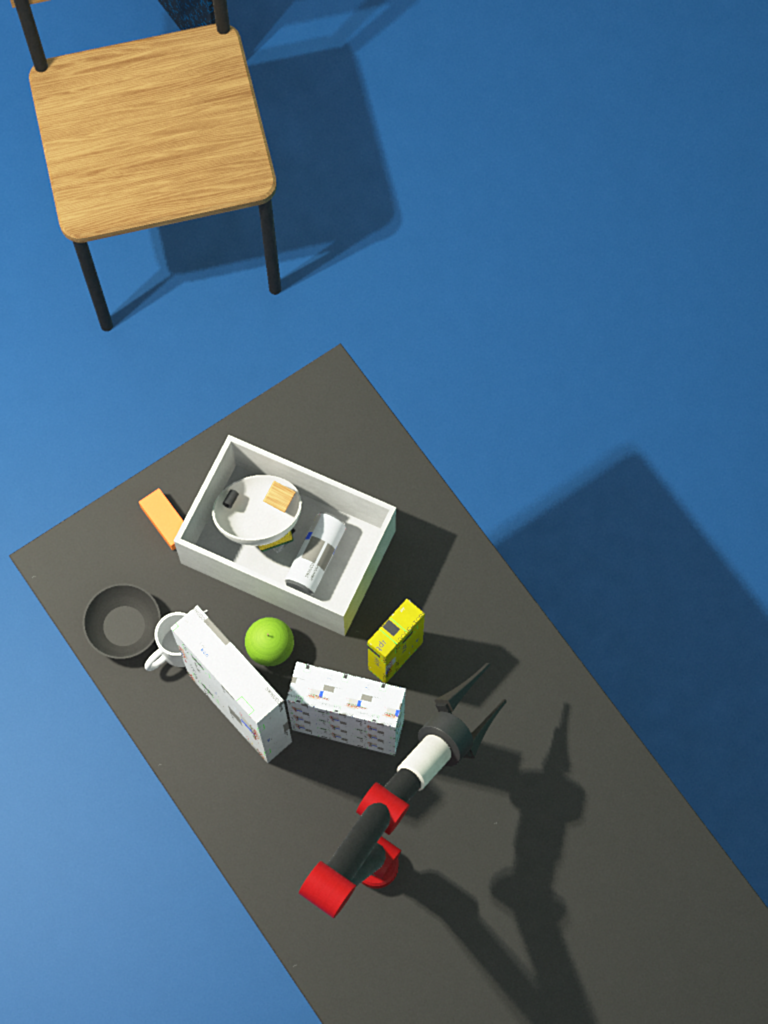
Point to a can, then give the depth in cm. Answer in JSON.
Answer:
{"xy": [315, 553], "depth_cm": 315.2}

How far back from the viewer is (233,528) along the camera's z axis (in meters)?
3.16

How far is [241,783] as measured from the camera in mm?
3085

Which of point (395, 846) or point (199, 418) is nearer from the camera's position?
point (395, 846)

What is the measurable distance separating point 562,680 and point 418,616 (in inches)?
11.81

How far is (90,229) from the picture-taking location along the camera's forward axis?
150.28 inches

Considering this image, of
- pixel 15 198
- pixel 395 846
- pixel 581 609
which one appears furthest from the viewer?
pixel 15 198

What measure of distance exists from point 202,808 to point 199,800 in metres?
0.01

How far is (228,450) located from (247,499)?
9.2 cm

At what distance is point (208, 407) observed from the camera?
13.746 ft

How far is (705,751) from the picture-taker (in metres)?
3.95

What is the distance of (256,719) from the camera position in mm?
2824

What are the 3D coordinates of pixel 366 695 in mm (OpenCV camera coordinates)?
(-26, 278, 2920)

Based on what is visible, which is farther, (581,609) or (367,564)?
(581,609)

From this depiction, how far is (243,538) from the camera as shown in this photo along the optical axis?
10.145 feet

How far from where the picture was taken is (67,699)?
397.9 centimetres

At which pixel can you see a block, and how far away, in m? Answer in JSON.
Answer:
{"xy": [162, 516], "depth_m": 3.203}

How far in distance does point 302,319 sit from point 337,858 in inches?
72.34

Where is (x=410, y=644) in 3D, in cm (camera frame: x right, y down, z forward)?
(4.2, 21.1, 307.9)
